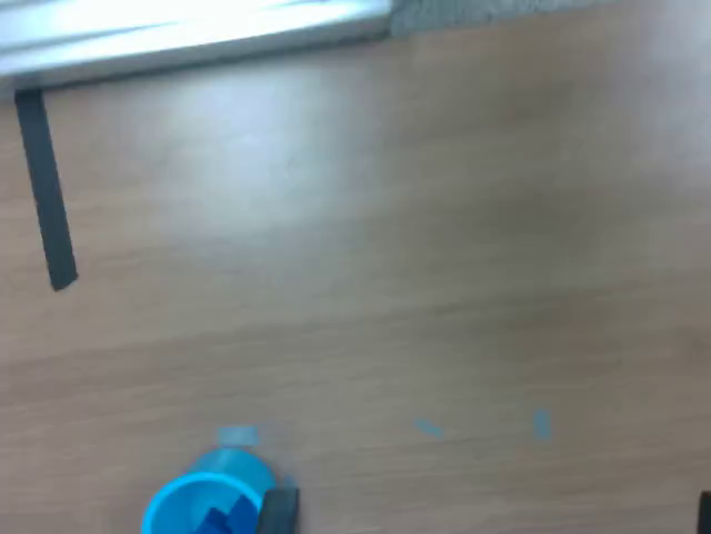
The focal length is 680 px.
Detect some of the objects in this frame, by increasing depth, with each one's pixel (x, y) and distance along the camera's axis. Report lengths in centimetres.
- silver metal bar: [58, 41]; 48.1 cm
- blue plastic cup: [220, 477]; 50.9 cm
- black tape strip: [42, 169]; 55.2 cm
- blue tape piece: [541, 417]; 56.2 cm
- blue tape piece: [421, 424]; 56.7 cm
- blue tape piece: [240, 436]; 57.5 cm

